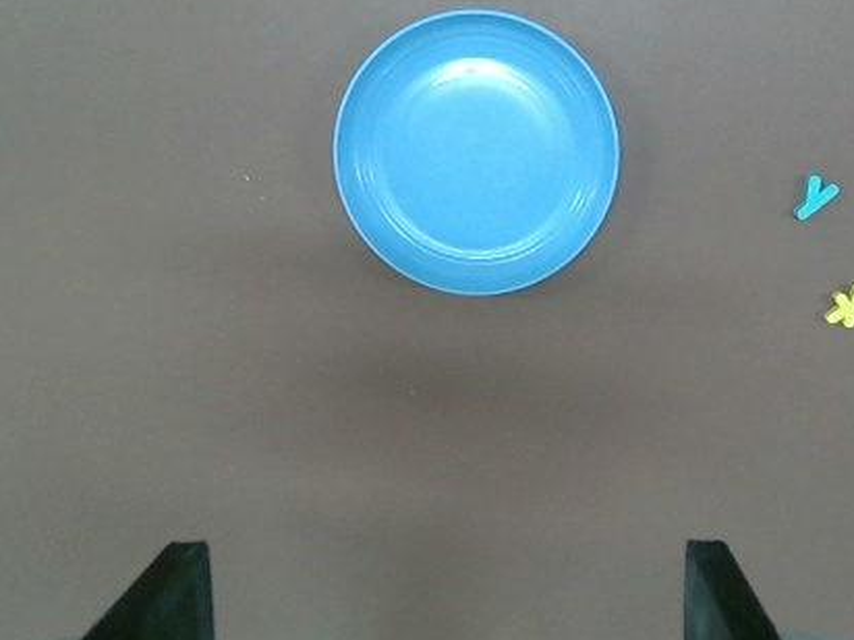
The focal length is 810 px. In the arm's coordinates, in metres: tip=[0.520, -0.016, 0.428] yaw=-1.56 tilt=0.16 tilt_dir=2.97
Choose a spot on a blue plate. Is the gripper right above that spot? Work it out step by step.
Blue plate: pixel (475, 133)
Spot straight below the gripper: (503, 198)
Gap right in the image ≈ -0.019 m
Gap up in the image ≈ 0.047 m
Image right, in the arm's axes = (cos(yaw), sin(yaw)) = (cos(-1.56), sin(-1.56)) = (0.011, -1.000)
Image up, in the arm's axes = (-sin(yaw), cos(yaw)) = (1.000, 0.011)
Move = gap right · image right + gap up · image up = -0.019 · (0.011, -1.000) + 0.047 · (1.000, 0.011) = (0.047, 0.020) m
Goal = tip + move = (0.520, -0.016) + (0.047, 0.020) = (0.567, 0.004) m
Length of the move = √(0.047² + 0.020²) = 0.051 m
Lined up (within 0.02 m)? 0.051 ≥ 0.02, so no
